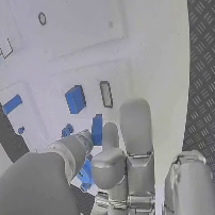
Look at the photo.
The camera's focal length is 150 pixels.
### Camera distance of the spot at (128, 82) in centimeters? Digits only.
13.6

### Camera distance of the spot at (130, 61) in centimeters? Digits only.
12.9

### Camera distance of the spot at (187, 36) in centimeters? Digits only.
10.1

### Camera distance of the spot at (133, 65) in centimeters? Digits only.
12.9

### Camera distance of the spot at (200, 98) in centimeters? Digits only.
11.7

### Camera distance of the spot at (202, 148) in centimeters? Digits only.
12.9

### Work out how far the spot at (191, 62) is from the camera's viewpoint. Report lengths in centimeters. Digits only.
11.1

